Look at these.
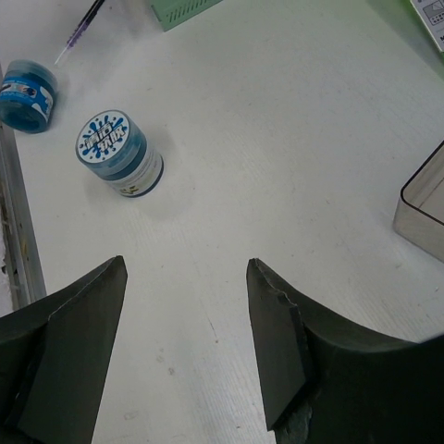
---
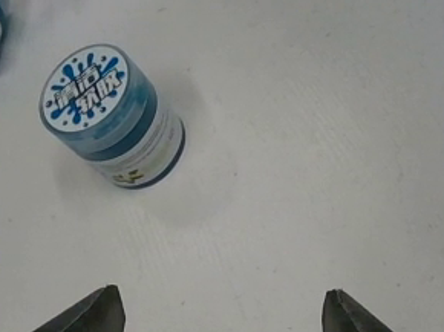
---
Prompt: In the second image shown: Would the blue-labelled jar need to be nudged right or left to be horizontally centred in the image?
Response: right

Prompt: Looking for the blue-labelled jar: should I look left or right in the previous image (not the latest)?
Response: left

